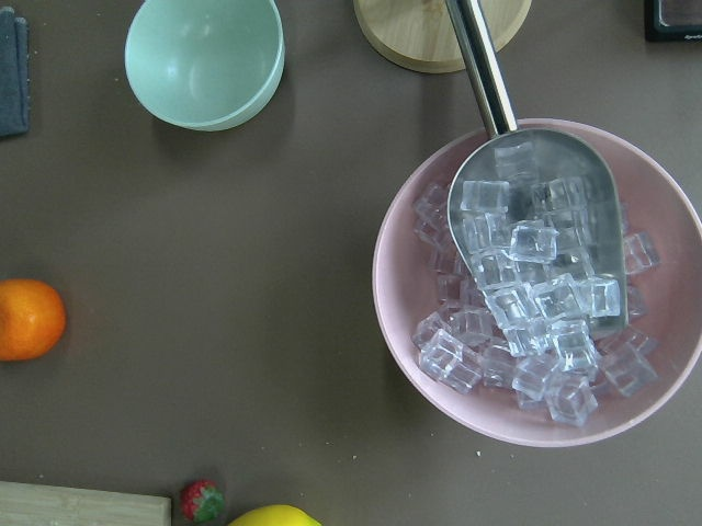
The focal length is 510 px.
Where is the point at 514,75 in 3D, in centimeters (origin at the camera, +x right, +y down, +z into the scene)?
(13.4, -15.4, 41.8)

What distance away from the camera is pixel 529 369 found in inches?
12.57

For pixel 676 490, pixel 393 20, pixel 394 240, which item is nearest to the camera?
pixel 394 240

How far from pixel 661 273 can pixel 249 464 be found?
1.129ft

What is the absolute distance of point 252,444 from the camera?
16.75 inches

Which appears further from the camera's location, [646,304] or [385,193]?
[385,193]

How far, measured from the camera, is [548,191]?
0.318 metres

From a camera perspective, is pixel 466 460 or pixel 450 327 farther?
pixel 466 460

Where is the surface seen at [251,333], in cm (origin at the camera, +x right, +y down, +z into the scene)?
(-8.6, 6.2, 43.5)

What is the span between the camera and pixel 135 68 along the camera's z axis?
41.8 centimetres

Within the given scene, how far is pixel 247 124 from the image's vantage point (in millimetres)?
454

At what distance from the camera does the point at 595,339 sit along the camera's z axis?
326 millimetres

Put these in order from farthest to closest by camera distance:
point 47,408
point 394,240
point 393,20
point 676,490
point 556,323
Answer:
1. point 47,408
2. point 393,20
3. point 676,490
4. point 394,240
5. point 556,323

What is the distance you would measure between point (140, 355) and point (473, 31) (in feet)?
1.219

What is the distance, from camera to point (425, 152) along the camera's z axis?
0.424m

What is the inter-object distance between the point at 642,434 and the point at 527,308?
0.159 meters

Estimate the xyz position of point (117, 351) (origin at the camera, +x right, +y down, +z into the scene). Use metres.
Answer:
(-0.210, 0.081, 0.454)

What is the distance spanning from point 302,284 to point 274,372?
78mm

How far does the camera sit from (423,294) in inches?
15.26

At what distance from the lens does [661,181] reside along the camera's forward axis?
0.998 feet

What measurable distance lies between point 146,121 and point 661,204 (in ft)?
1.395

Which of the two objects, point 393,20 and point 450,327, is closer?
point 450,327

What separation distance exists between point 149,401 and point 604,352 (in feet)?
1.200
